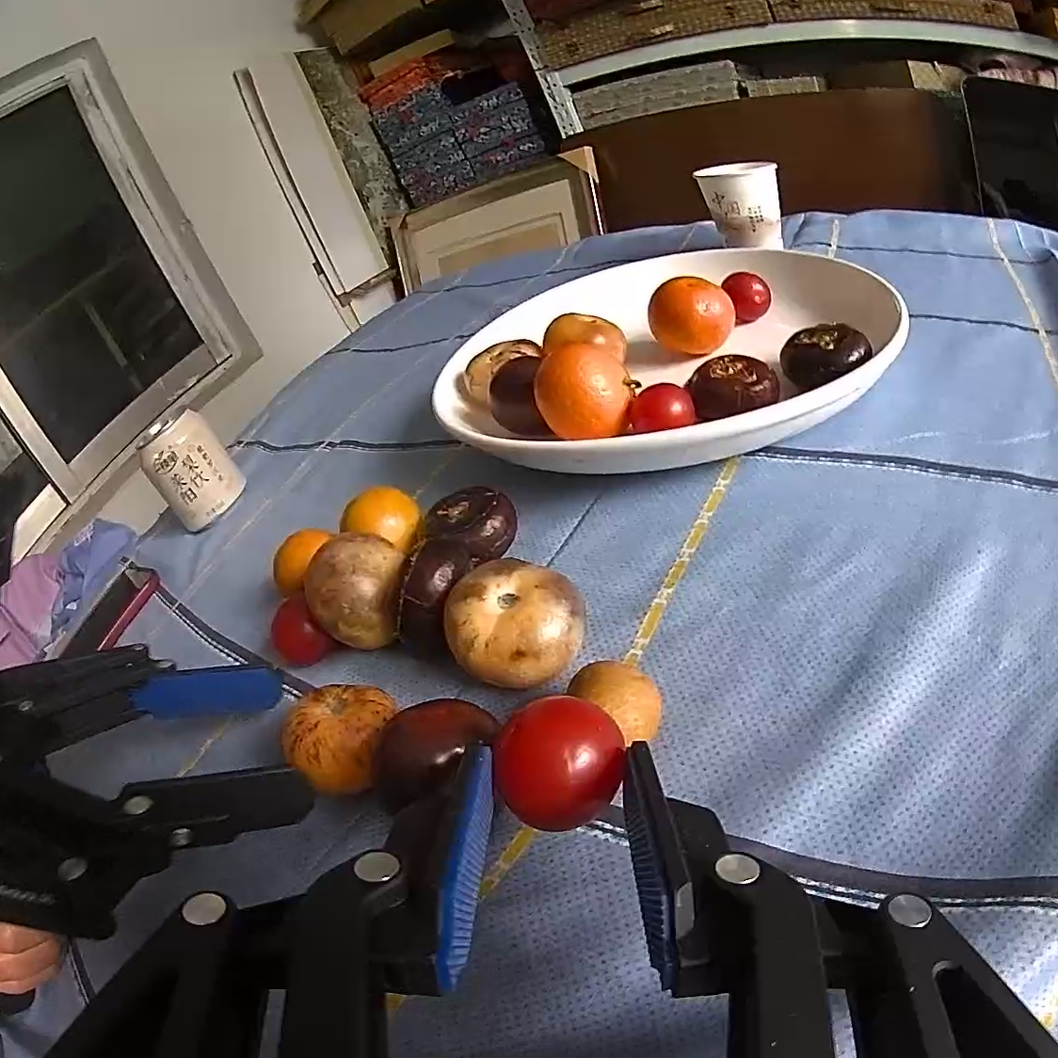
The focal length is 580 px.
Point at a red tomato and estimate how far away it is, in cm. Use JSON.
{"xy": [557, 759], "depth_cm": 11.7}
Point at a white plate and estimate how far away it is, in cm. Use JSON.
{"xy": [814, 287], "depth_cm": 28.2}
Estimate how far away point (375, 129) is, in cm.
121.1
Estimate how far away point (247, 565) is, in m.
0.32
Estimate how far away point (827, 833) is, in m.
0.12
